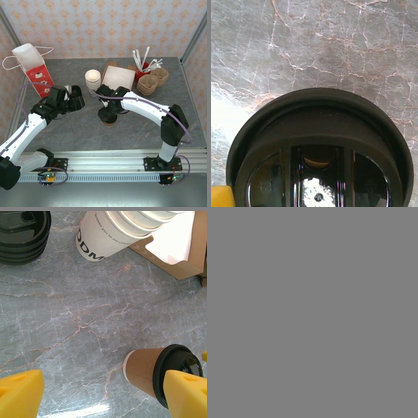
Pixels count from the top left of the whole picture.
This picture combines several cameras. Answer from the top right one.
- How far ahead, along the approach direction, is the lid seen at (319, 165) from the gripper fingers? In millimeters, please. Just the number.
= 8
